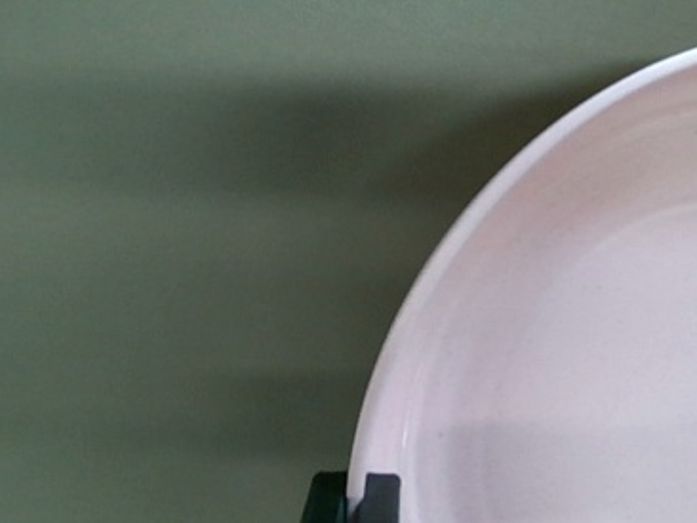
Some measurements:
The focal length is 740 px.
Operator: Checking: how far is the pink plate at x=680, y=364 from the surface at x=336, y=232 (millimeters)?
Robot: Around 99 mm, point to point.
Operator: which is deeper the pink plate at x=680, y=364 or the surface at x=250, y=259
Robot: My answer is the surface at x=250, y=259.
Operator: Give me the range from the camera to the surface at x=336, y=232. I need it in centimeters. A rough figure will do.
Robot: Around 21 cm.
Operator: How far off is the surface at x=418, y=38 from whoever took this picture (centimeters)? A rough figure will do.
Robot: I'd estimate 20 cm.
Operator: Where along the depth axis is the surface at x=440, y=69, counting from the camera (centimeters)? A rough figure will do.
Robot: 20 cm from the camera.
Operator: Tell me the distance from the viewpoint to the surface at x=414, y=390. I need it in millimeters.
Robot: I'd say 161 mm.
